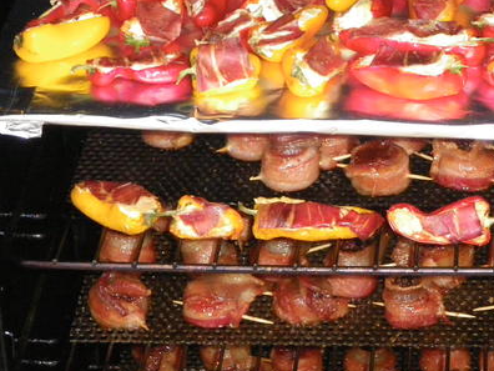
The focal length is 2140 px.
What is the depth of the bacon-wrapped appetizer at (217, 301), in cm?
130.9
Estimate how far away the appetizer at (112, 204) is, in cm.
125.4
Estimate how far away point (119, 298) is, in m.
1.31
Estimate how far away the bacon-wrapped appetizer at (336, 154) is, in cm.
133.4
